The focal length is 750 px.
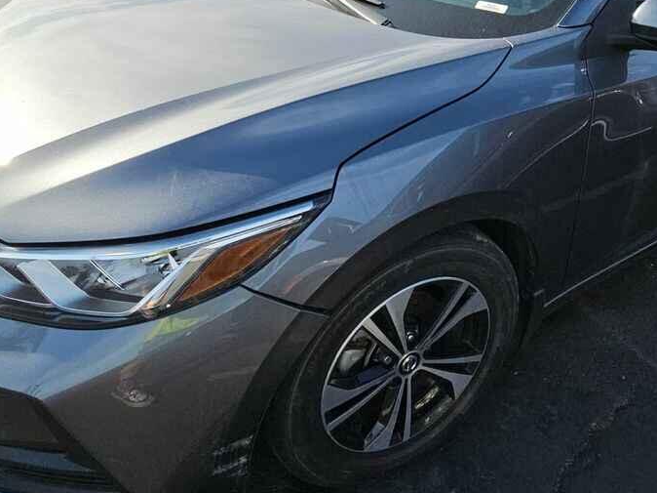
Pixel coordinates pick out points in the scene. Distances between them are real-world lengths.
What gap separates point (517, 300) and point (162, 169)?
1.13 meters

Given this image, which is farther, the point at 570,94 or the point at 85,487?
the point at 570,94

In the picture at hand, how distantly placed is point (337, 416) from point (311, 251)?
515mm

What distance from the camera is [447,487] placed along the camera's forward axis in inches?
85.1

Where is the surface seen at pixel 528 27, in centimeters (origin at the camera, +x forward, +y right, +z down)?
(201, 57, -62)

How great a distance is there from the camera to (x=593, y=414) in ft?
7.88

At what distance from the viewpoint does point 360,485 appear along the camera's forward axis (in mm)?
2151

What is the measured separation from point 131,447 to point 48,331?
0.29m

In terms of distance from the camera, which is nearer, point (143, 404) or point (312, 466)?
point (143, 404)

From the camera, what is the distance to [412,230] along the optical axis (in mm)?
1742

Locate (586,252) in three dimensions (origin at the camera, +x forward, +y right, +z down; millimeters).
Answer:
(2320, 830, 15)

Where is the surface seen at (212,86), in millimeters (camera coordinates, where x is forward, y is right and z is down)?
(1800, -269, -390)

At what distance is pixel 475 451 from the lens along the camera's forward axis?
2.27 m

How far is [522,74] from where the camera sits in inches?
74.7

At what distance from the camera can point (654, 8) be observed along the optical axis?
1957mm

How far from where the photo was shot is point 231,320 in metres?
1.57

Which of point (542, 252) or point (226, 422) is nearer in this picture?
point (226, 422)

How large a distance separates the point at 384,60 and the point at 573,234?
2.69 ft

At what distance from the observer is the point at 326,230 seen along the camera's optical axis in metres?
1.61

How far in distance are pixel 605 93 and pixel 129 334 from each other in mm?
1438

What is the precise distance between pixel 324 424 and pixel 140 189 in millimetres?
740
